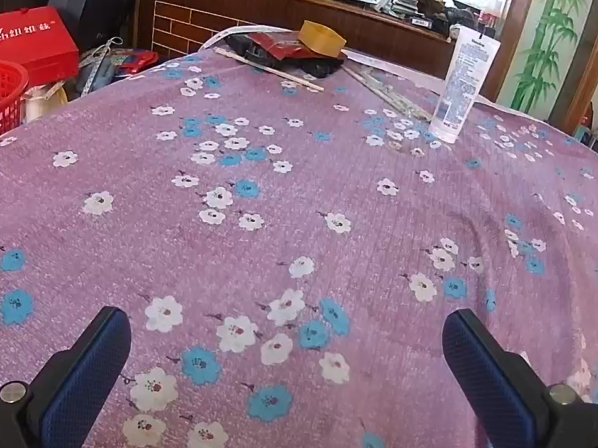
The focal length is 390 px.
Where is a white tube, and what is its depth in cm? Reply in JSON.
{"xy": [464, 83], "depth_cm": 46.1}
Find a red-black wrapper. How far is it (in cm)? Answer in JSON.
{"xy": [288, 52], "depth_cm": 54.6}
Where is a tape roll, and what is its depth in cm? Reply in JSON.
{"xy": [322, 39], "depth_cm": 57.4}
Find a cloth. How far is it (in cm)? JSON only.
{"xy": [294, 206], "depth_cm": 31.5}
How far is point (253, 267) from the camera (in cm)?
25.4
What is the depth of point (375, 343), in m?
0.219
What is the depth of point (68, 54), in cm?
83.4
